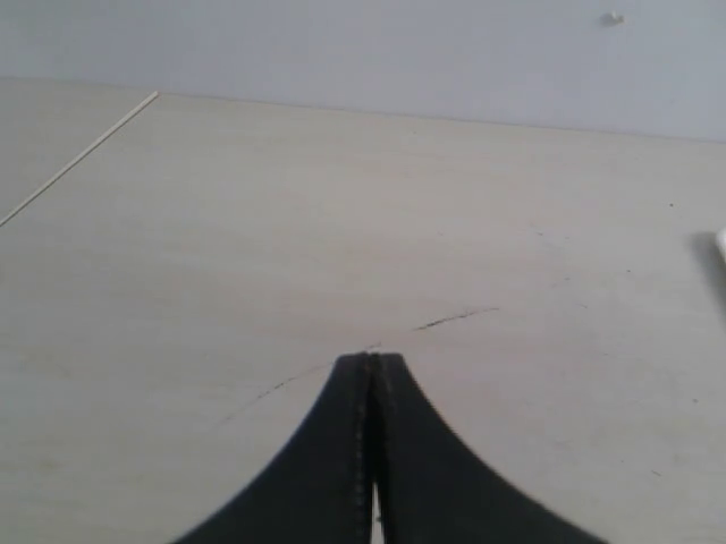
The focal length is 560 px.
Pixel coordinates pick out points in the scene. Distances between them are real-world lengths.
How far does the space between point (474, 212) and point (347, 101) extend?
261 mm

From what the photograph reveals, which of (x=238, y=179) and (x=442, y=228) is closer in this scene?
(x=442, y=228)

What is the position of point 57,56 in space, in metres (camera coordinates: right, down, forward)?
(-0.379, -0.239, 0.706)

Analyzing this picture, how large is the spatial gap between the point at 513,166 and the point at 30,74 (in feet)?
2.03

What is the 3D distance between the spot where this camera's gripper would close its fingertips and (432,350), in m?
0.25

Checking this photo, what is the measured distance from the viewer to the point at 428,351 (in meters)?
0.36

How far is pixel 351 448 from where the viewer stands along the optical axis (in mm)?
81

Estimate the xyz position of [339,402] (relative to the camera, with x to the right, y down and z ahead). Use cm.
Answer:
(-0.4, 2.6, 9.4)

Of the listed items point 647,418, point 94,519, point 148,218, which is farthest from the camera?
point 148,218

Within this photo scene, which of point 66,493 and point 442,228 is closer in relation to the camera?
point 66,493

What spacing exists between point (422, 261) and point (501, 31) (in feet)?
1.05

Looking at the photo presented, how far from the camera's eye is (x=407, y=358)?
1.165 feet

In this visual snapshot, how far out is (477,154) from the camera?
601 mm

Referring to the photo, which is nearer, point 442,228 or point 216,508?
point 216,508

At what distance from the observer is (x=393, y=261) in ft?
1.44

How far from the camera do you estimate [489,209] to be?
0.51 meters

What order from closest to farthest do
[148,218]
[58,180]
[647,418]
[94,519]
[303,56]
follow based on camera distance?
[94,519]
[647,418]
[148,218]
[58,180]
[303,56]

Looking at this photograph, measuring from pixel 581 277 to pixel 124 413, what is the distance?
1.079ft

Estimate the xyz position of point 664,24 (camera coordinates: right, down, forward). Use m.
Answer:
(0.316, -0.232, 0.588)

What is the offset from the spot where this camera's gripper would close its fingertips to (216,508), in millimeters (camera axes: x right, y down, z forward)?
(-71, 94, 152)

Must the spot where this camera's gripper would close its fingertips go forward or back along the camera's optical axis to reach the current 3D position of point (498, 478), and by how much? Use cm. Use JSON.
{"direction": "back", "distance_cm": 4.8}

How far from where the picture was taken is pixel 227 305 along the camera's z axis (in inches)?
15.40

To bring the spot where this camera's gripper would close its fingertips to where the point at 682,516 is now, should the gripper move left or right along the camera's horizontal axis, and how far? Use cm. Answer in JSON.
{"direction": "right", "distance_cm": 15.5}

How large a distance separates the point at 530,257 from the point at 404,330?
0.14m

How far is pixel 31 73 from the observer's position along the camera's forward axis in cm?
72.7

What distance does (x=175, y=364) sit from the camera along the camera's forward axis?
1.136 ft

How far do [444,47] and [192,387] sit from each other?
46.9 cm
